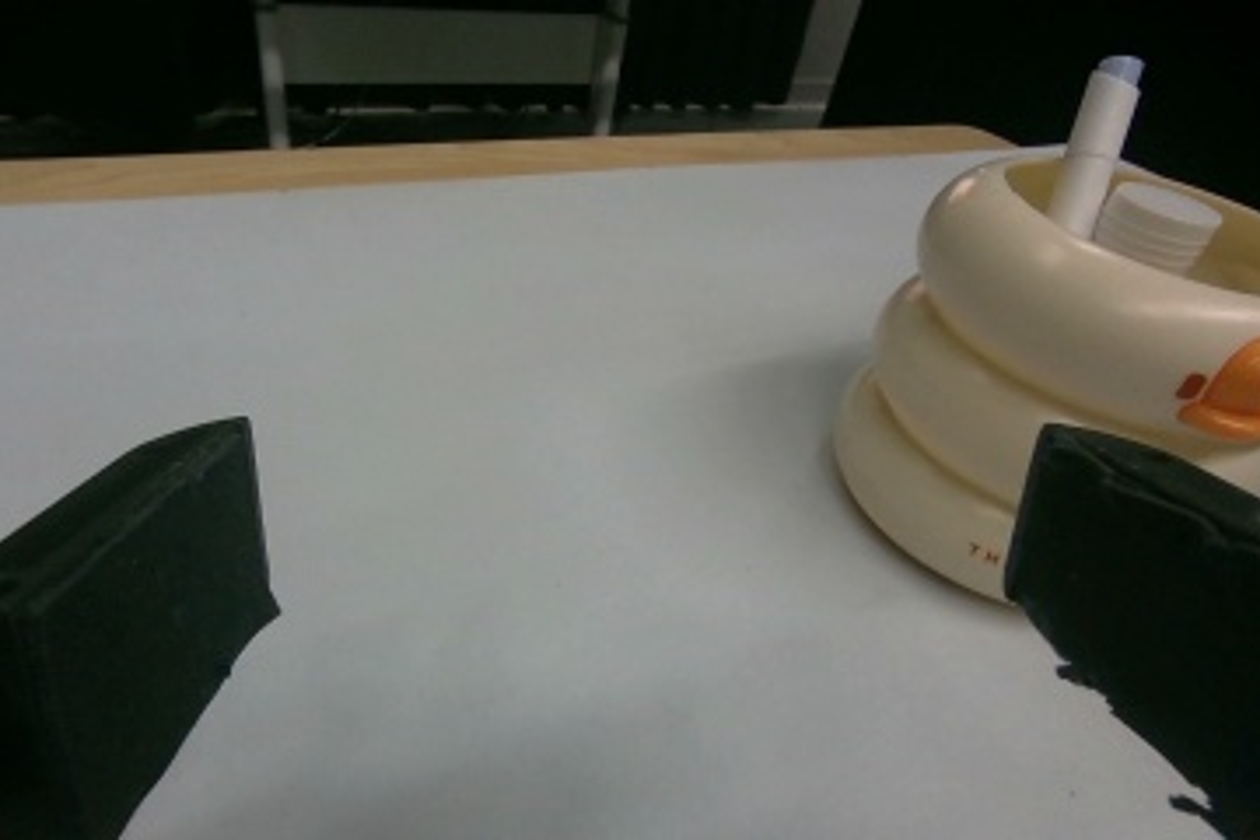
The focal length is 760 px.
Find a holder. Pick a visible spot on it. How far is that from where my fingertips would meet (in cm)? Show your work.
Where the fingertips would meet: at (628, 472), depth ≈ 11.4 cm
Holder: at (1076, 376), depth ≈ 16.9 cm
Ahead = object depth - fingertip depth = 16.9 - 11.4 = 5.5 cm
Right of the fingertips ≈ 10.5 cm
Down from the fingertips ≈ -1.8 cm
Straight-line distance = √(ahead² + right² + down²) = √(5.5² + 10.5² + (-1.8)²) = 12.0 cm
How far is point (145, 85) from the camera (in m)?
1.539
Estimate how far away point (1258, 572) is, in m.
0.060
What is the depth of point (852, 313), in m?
0.333
